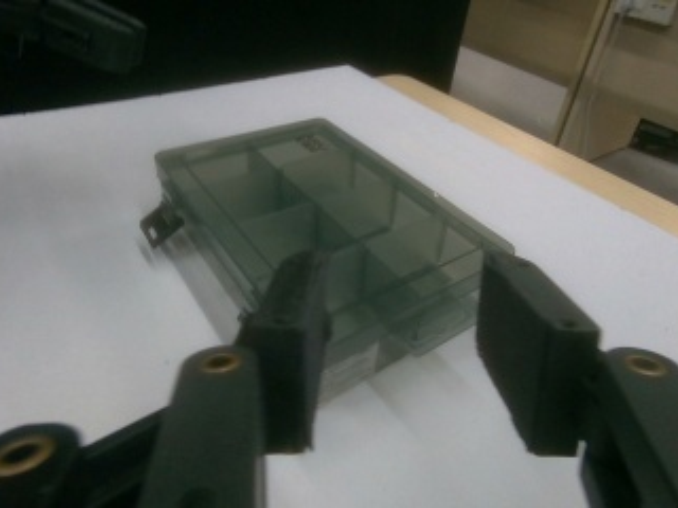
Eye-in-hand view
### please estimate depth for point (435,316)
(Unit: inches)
As far as I can tell, point (435,316) is 8.6 inches from the camera.

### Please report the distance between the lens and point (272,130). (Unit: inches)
Point (272,130) is at a depth of 13.8 inches.

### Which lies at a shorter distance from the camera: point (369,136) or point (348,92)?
Between point (369,136) and point (348,92), the one closer to the camera is point (369,136).

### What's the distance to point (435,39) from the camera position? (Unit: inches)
From the viewpoint of this photo, point (435,39) is 49.7 inches away.

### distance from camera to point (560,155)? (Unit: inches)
The depth of point (560,155) is 19.3 inches.

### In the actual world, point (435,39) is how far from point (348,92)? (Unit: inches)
Point (435,39) and point (348,92) are 34.3 inches apart.

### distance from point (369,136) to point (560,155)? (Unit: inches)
The distance of point (369,136) from point (560,155) is about 8.5 inches.

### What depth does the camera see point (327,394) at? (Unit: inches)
From the lens, point (327,394) is about 8.5 inches away.

